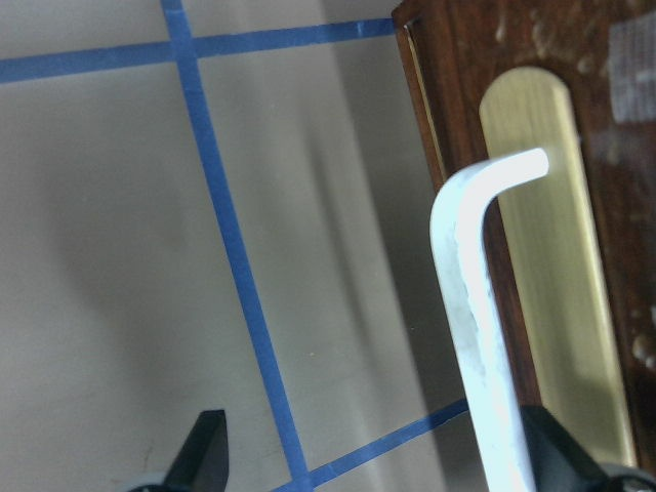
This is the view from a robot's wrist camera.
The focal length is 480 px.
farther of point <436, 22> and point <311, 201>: point <311, 201>
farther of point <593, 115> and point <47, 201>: point <47, 201>
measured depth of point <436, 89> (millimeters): 215
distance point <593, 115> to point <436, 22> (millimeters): 90
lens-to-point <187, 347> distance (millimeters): 243
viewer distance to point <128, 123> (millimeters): 228
